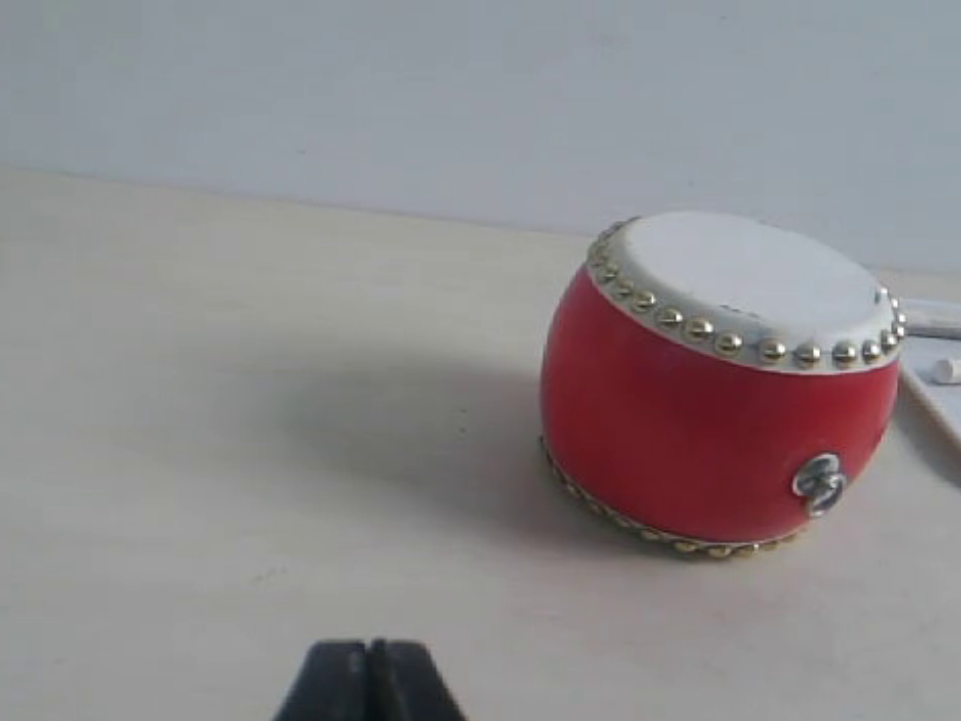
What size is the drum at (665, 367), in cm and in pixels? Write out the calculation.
Real span ≈ 13.1 cm
Edge pixels: (549, 329), (879, 439)
Apparent span = √((879 − 549)² + (439 − 329)²) = 348 px
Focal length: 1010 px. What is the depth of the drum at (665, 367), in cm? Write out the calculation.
Distance = focal length × real span / apparent span = 1010 × 13.1 / 348 = 38.0 cm
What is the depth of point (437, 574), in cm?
38.7
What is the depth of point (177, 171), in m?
0.649
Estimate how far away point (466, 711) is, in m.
0.334
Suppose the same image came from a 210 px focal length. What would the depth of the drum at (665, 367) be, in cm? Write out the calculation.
Distance = focal length × real span / apparent span = 210 × 13.1 / 348 = 7.9 cm
